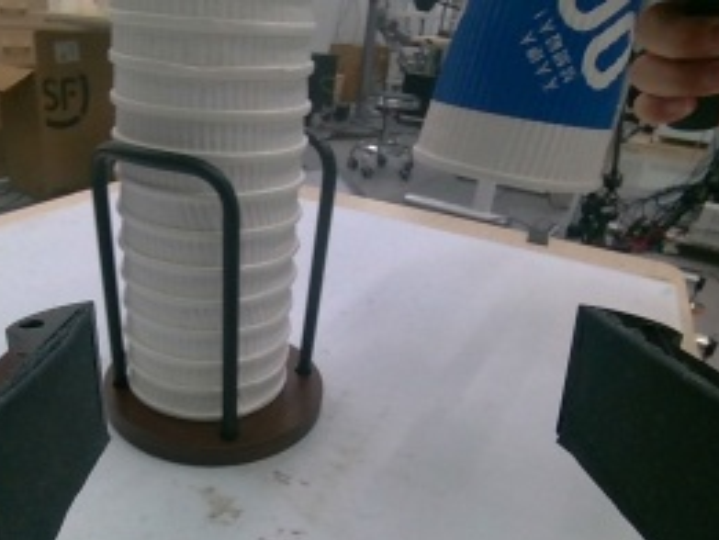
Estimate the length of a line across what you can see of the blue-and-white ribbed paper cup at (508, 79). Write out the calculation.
Actual size ≈ 6.4 cm
Opposite edges: (446, 66), (618, 103)
Apparent size = sqrt((618 - 446)^2 + (103 - 66)^2) = 176 px
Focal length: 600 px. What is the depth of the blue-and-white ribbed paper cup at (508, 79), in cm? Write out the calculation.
Distance from the camera = focal length * actual size / apparent size = 600 * 6.4 / 176 = 21.8 cm
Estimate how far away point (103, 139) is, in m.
2.631
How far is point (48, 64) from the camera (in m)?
2.341
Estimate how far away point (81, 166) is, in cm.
259.9
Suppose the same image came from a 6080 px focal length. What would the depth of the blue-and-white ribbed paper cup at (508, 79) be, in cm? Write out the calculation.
Distance from the camera = focal length * actual size / apparent size = 6080 * 6.4 / 176 = 221.1 cm
